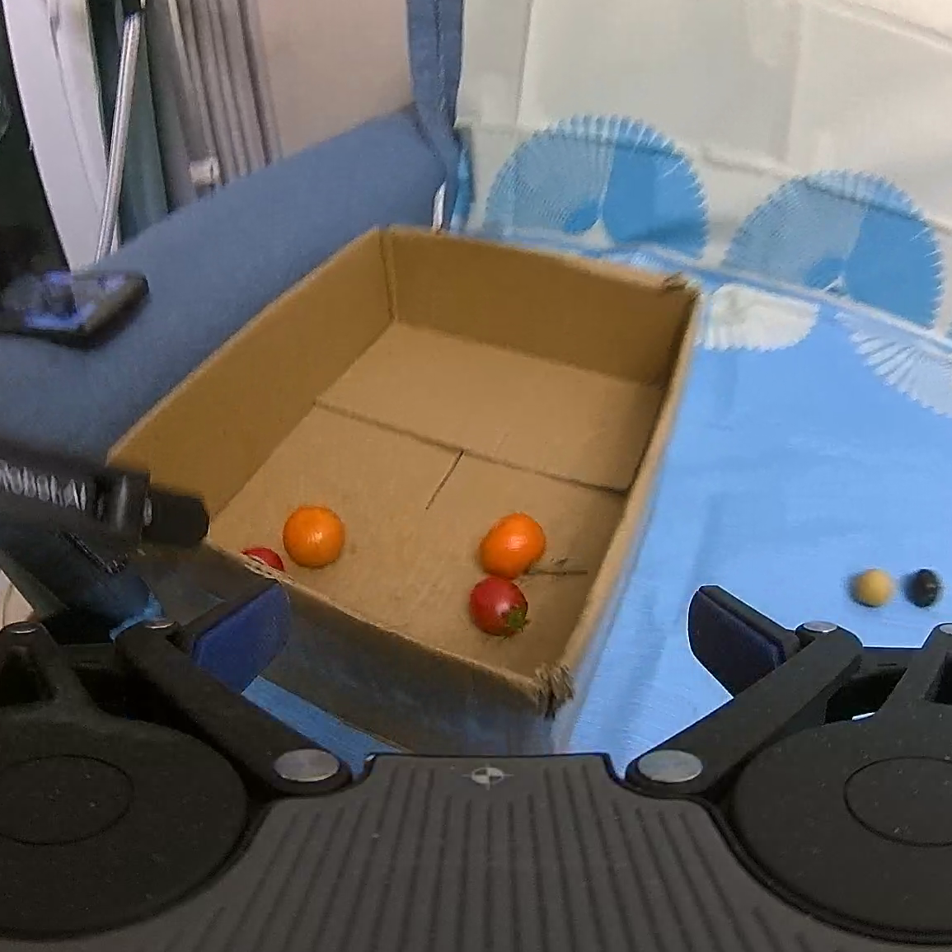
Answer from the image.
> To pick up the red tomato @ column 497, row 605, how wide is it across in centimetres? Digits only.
3.1
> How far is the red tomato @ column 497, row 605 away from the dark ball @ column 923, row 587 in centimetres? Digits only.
30.7
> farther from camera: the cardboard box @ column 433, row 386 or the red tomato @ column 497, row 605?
cardboard box
